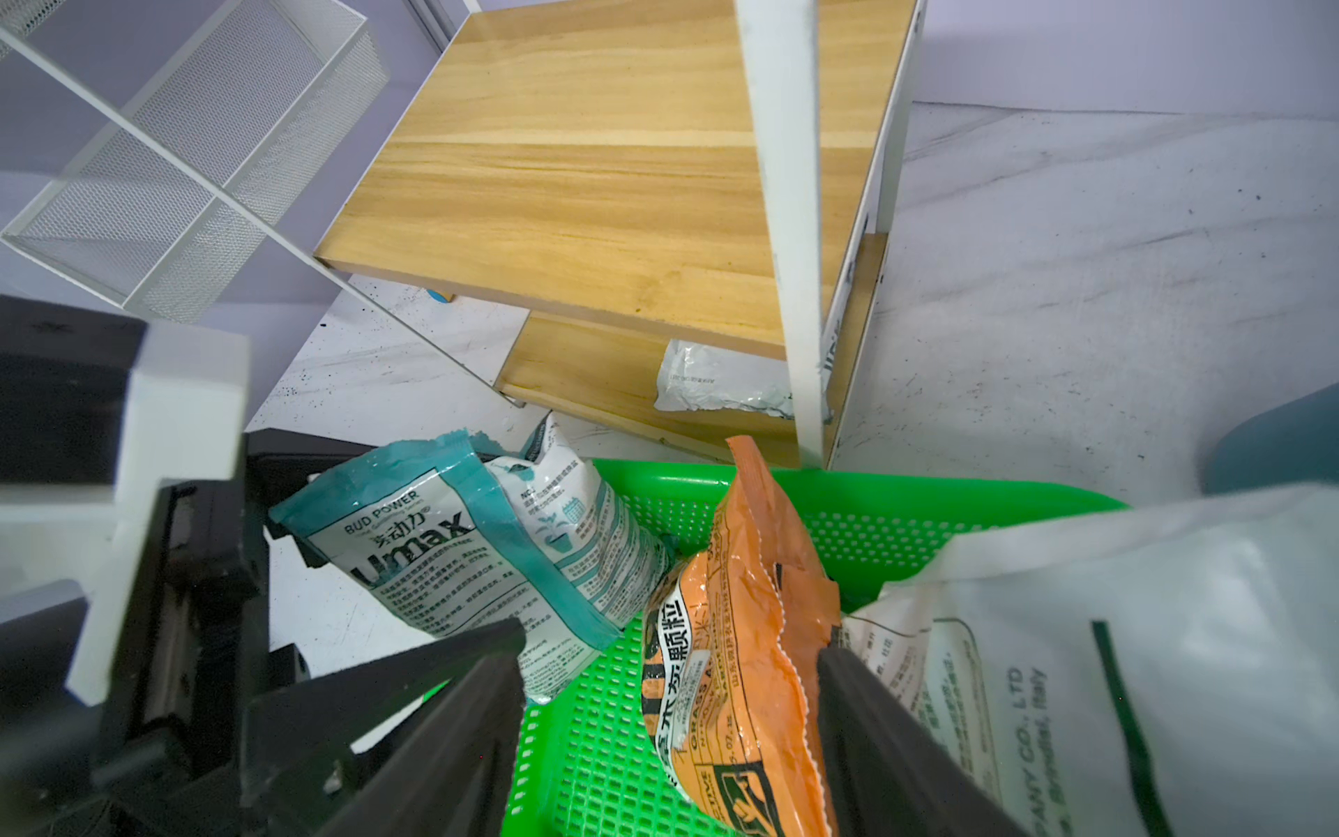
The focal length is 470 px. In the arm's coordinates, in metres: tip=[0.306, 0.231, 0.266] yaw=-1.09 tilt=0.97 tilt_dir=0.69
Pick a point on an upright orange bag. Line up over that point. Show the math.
Upright orange bag: pixel (739, 651)
Spot straight below the gripper: (738, 674)
Error right in the image ≈ 0.001 m
Error up in the image ≈ 0.008 m
Image right, in the arm's axes = (cos(yaw), sin(yaw)) = (cos(-1.09), sin(-1.09)) = (0.462, -0.887)
Image up, in the arm's axes = (-sin(yaw), cos(yaw)) = (0.887, 0.462)
Move = error right × image right + error up × image up = 0.001 × (0.462, -0.887) + 0.008 × (0.887, 0.462) = (0.008, 0.003) m
Goal = tip + move = (0.306, 0.231) + (0.008, 0.003) = (0.314, 0.234) m
Length of the move = √(0.008² + 0.003²) = 0.009 m
Already lined up (within 0.02 m)? 0.009 < 0.02, so yes
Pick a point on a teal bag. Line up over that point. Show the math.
Teal bag: pixel (471, 551)
Spot straight below the gripper: (738, 674)
Error right in the image ≈ -0.120 m
Error up in the image ≈ 0.047 m
Image right, in the arm's axes = (cos(yaw), sin(yaw)) = (cos(-1.09), sin(-1.09)) = (0.462, -0.887)
Image up, in the arm's axes = (-sin(yaw), cos(yaw)) = (0.887, 0.462)
Move = error right × image right + error up × image up = -0.120 × (0.462, -0.887) + 0.047 × (0.887, 0.462) = (-0.014, 0.128) m
Goal = tip + move = (0.306, 0.231) + (-0.014, 0.128) = (0.292, 0.359) m
Length of the move = √((-0.014)² + 0.128²) = 0.129 m
Already lined up (within 0.02 m)? 0.129 ≥ 0.02, so no
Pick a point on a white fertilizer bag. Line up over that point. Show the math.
White fertilizer bag: pixel (718, 379)
Spot straight below the gripper: (738, 674)
Error right in the image ≈ -0.015 m
Error up in the image ≈ 0.168 m
Image right, in the arm's axes = (cos(yaw), sin(yaw)) = (cos(-1.09), sin(-1.09)) = (0.462, -0.887)
Image up, in the arm's axes = (-sin(yaw), cos(yaw)) = (0.887, 0.462)
Move = error right × image right + error up × image up = -0.015 × (0.462, -0.887) + 0.168 × (0.887, 0.462) = (0.142, 0.091) m
Goal = tip + move = (0.306, 0.231) + (0.142, 0.091) = (0.448, 0.322) m
Length of the move = √(0.142² + 0.091²) = 0.169 m
Already lined up (within 0.02 m)? 0.169 ≥ 0.02, so no
